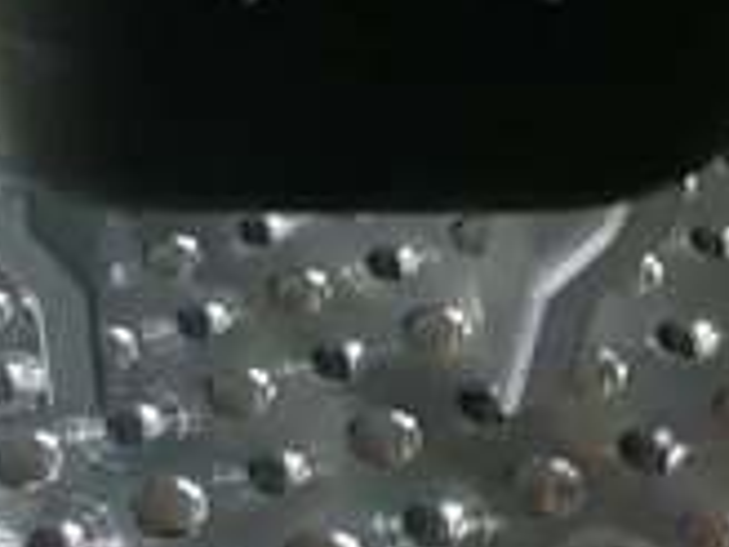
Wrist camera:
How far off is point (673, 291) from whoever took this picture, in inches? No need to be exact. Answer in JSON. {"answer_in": 7}
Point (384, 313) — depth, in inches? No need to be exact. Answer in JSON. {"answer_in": 7}
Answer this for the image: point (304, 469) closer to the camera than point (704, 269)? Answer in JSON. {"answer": true}
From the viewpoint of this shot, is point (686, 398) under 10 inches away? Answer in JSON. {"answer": true}
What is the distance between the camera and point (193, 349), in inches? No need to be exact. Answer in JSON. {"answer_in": 7}
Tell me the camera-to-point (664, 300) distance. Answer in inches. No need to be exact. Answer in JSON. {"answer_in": 7}
